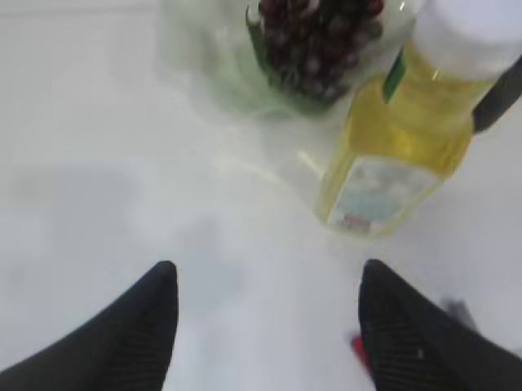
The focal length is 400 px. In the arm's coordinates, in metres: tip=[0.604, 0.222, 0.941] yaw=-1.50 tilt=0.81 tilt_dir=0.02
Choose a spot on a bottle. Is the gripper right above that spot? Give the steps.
Bottle: at (399, 138)
Where the gripper would land: (252, 335)
Error right in the picture ≈ 0.066 m
Error up in the picture ≈ 0.081 m
Picture right, in the arm's axes = (cos(yaw), sin(yaw)) = (cos(-1.50), sin(-1.50)) = (0.071, -0.997)
Picture up, in the arm's axes = (-sin(yaw), cos(yaw)) = (0.997, 0.071)
Move = error right × picture right + error up × picture up = 0.066 × (0.071, -0.997) + 0.081 × (0.997, 0.071) = (0.085, -0.060) m
New position = tip + move = (0.604, 0.222) + (0.085, -0.060) = (0.689, 0.162) m
Length of the move = √(0.085² + (-0.060)²) = 0.104 m
Lined up (within 0.02 m)? 0.104 ≥ 0.02, so no
